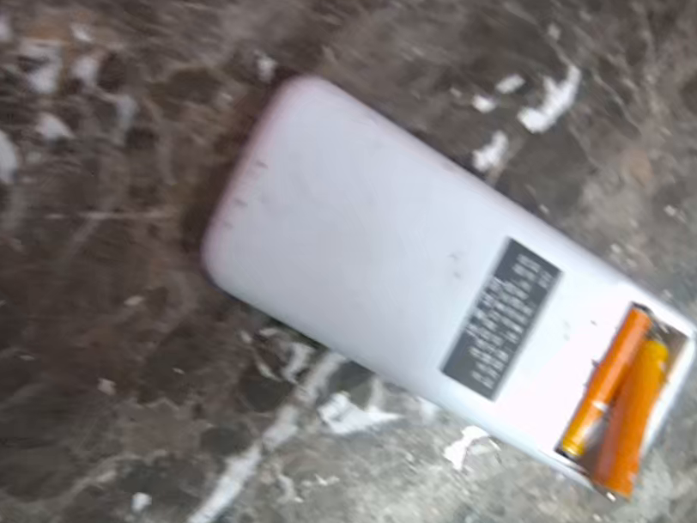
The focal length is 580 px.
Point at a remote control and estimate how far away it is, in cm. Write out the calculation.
Position in the image: (385, 246)
Edges: (235, 164), (673, 405)
Apparent size = √((673 - 235)² + (405 - 164)²) = 500 px
Real size ≈ 13.4 cm
Distance = focal length × real size / apparent size = 580 × 13.4 / 500 = 15.5 cm
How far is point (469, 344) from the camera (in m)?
0.151
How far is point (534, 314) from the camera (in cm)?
15.3
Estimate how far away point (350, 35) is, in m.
0.153
